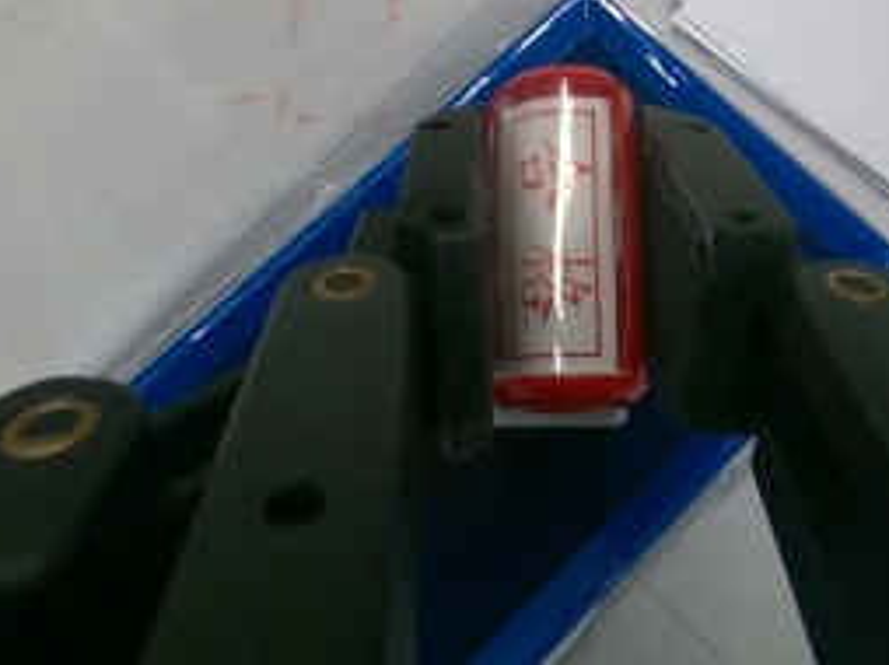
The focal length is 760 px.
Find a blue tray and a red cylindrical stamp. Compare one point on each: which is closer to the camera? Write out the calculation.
Blue tray: at (547, 516), depth ≈ 12.9 cm
Red cylindrical stamp: at (561, 117), depth ≈ 10.8 cm
Depths: 10.8 < 12.9
Answer: red cylindrical stamp
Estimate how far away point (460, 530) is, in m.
0.13
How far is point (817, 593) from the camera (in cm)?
7.2
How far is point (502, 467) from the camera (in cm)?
13.1
